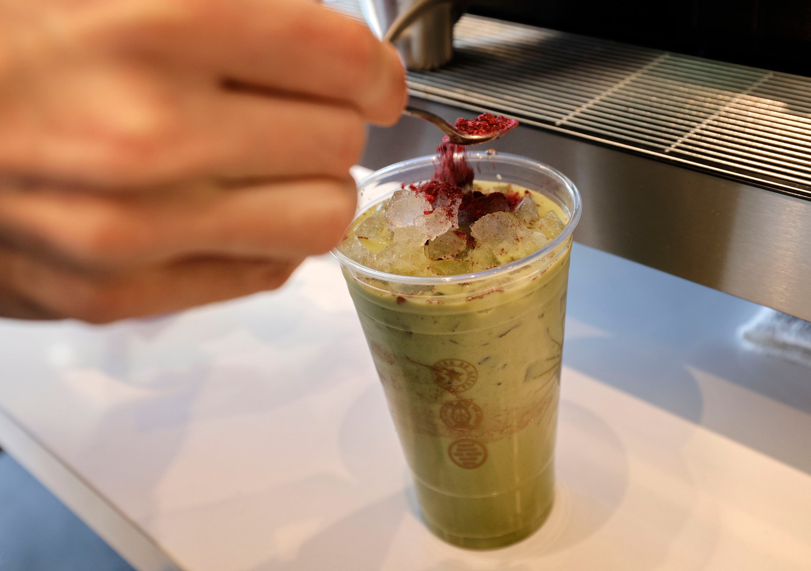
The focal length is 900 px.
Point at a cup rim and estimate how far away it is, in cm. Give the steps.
Location: (473, 275)
Edges: (332, 248), (580, 199)
Apparent size = sqrt((580 - 332)**2 + (248 - 199)**2) = 253 px
True size ~ 9.6 cm
Depth = focal length * true size / apparent size = 900 * 9.6 / 253 = 34.2 cm
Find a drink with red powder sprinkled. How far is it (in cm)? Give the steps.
Location: (469, 333)
Edges: (453, 147), (486, 547)
Apparent size = sqrt((486 - 453)**2 + (547 - 147)**2) = 401 px
True size ~ 16.0 cm
Depth = focal length * true size / apparent size = 900 * 16.0 / 401 = 35.9 cm
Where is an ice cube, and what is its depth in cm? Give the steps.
Location: (404, 259)
Edges: (376, 257), (430, 260)
Apparent size = sqrt((430 - 376)**2 + (260 - 257)**2) = 54 px
True size ~ 2.1 cm
Depth = focal length * true size / apparent size = 900 * 2.1 / 54 = 35.0 cm
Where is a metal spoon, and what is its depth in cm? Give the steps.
Location: (452, 130)
Edges: (403, 112), (497, 138)
Apparent size = sqrt((497 - 403)**2 + (138 - 112)**2) = 98 px
True size ~ 3.9 cm
Depth = focal length * true size / apparent size = 900 * 3.9 / 98 = 35.8 cm
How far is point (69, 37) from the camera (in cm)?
22.4
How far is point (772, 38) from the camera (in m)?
0.435
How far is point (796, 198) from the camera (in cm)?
36.2
